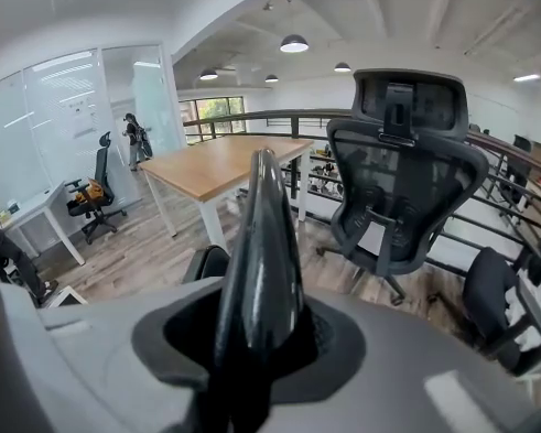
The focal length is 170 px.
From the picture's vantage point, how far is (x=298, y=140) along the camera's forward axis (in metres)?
1.23

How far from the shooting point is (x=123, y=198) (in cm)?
195.3

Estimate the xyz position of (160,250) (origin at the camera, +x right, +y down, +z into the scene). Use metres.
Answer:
(-1.015, 0.344, 1.346)

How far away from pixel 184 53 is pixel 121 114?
170.1 cm

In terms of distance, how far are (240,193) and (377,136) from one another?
1887 millimetres

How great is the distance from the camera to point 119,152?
1.69 m

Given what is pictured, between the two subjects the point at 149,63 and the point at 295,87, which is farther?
the point at 295,87

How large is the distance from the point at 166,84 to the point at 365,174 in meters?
2.99

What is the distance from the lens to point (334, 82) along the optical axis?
15.009 feet

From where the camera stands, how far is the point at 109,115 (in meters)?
1.38

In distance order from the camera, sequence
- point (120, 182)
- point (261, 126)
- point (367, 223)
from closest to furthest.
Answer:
point (367, 223) < point (120, 182) < point (261, 126)

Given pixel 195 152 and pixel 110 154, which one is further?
pixel 110 154

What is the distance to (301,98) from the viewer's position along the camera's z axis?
5393 mm

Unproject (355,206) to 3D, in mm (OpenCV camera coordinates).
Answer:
(406, -41, 755)

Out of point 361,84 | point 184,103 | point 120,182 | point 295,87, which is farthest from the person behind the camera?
point 295,87

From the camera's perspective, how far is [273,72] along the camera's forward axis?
16.031 ft

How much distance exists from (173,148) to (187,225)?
1.79m

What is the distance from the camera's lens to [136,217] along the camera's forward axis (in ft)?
5.86

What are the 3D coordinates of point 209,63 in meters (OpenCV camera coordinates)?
(-1.775, -4.683, 3.584)

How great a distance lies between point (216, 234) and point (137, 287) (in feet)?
3.12

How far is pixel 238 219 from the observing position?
171.0cm

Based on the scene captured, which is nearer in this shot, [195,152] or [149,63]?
[195,152]

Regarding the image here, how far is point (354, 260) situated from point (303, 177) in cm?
80.7
